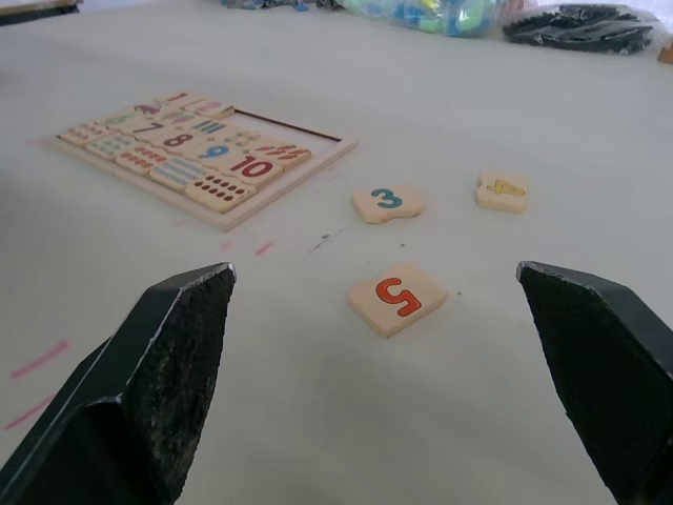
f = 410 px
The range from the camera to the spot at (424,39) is 55.8 cm.
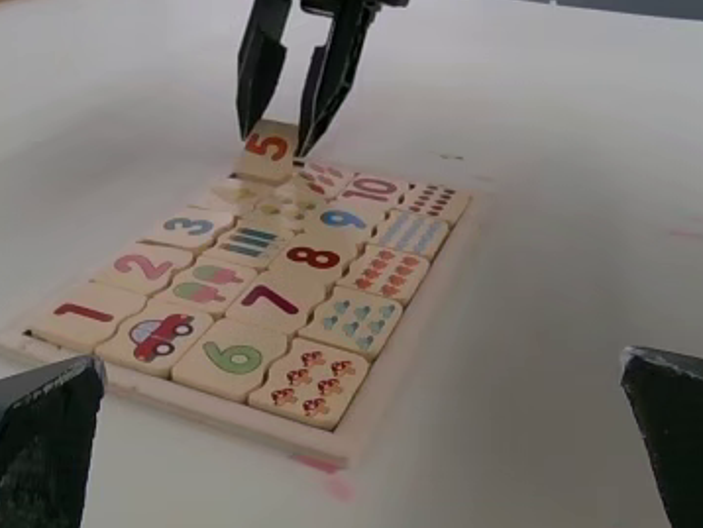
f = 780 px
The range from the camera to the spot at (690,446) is 8.9 cm.
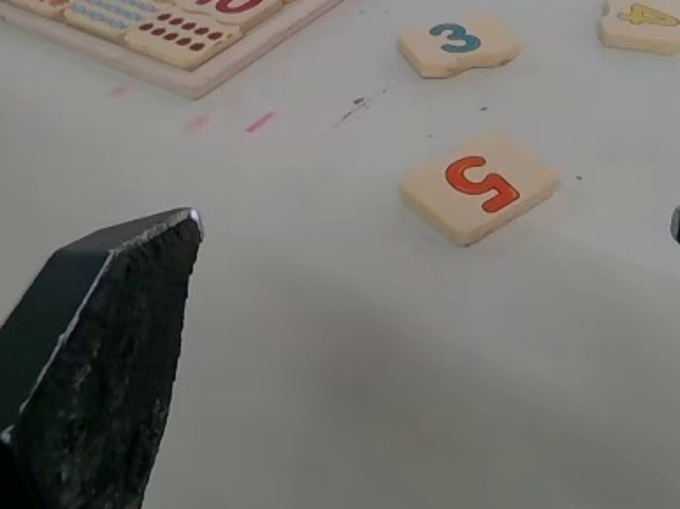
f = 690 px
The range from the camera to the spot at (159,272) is 8.7 cm.
